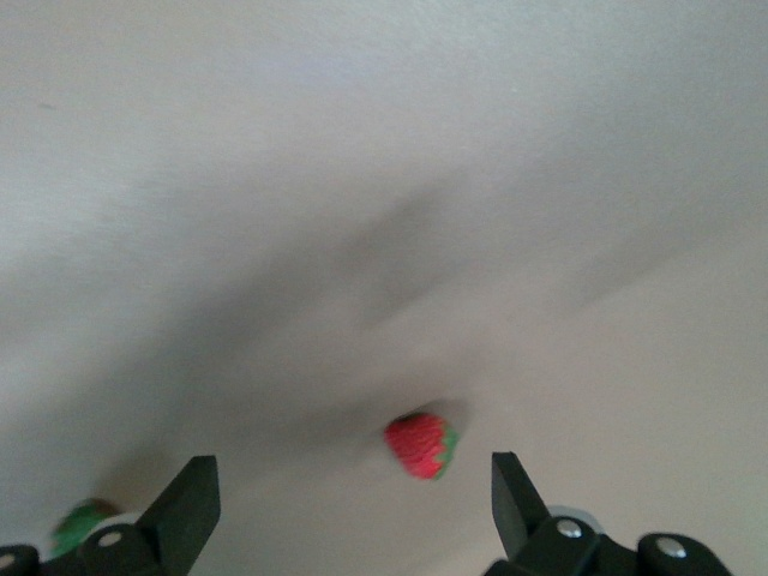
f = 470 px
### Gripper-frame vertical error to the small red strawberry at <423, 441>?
1.0 inches down

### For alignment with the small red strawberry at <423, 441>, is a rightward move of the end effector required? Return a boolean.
True

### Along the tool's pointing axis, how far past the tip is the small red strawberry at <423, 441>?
Approximately 2.6 inches

